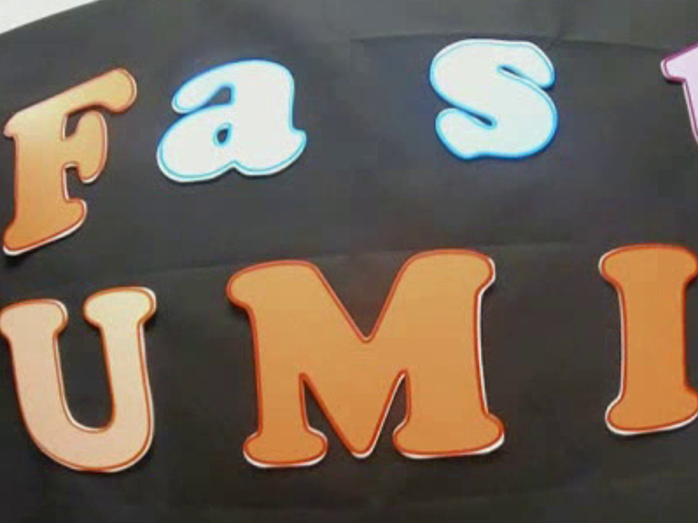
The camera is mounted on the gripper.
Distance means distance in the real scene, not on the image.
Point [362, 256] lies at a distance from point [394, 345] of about 14.1 cm.
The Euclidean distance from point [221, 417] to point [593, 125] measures 71.6 cm.
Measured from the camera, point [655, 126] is 78.4 cm away.
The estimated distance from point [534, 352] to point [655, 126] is 45.7 cm.
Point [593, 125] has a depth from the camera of 78.7 cm.
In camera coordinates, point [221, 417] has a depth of 72.4 cm.
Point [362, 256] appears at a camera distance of 75.6 cm.
